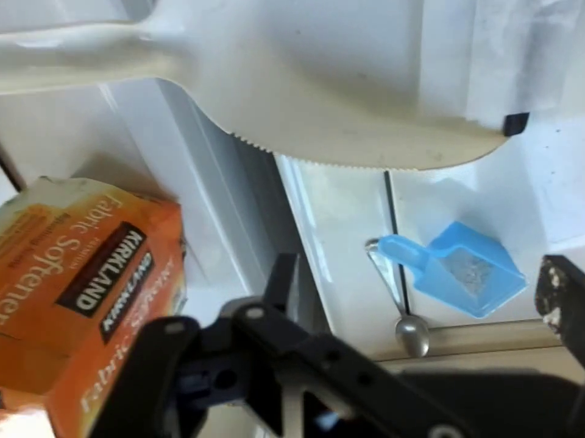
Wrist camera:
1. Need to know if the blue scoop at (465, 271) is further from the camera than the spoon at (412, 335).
Nope.
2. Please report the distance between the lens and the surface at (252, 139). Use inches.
10.6 inches.
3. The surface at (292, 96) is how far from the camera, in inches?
11.7 inches.
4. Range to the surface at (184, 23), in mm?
236 millimetres.
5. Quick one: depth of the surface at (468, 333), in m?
0.474 metres.
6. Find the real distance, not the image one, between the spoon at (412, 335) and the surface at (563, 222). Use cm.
18.8 centimetres.
